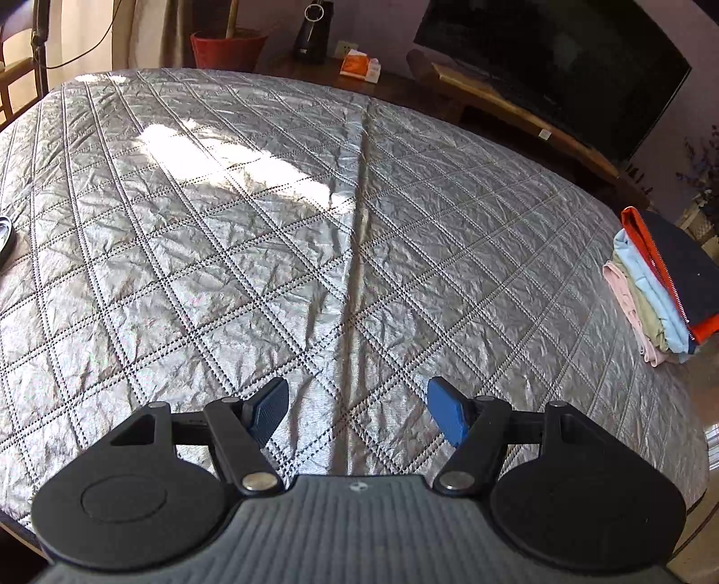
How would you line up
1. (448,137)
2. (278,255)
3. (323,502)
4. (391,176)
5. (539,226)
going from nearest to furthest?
1. (323,502)
2. (278,255)
3. (391,176)
4. (539,226)
5. (448,137)

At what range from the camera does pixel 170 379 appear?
0.174m

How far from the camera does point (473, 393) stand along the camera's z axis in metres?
0.227

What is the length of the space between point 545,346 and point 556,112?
1157 millimetres

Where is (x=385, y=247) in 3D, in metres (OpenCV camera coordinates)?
(0.025, -0.050, 0.287)

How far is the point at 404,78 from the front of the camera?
3.454ft

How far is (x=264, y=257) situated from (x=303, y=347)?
3.11 inches

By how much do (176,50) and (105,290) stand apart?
110.5 cm

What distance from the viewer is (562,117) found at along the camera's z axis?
94.9 cm

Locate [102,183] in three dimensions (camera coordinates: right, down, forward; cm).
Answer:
(-25.0, -12.0, 24.3)

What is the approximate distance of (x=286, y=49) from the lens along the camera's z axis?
990 mm

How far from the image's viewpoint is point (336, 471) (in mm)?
172

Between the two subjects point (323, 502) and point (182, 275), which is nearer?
point (323, 502)

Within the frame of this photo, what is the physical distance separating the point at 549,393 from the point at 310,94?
0.506m

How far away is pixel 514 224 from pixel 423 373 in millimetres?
263

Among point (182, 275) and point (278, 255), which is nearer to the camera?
point (182, 275)

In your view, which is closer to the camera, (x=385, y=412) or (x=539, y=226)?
(x=385, y=412)

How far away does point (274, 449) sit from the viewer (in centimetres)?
17.2

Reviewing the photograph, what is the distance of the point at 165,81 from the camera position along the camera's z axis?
38.5 cm

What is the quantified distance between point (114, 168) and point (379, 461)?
0.361 metres

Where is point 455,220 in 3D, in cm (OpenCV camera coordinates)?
(10.6, -9.1, 34.4)

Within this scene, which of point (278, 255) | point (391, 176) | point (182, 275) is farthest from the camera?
point (391, 176)

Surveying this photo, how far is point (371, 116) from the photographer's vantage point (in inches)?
17.52
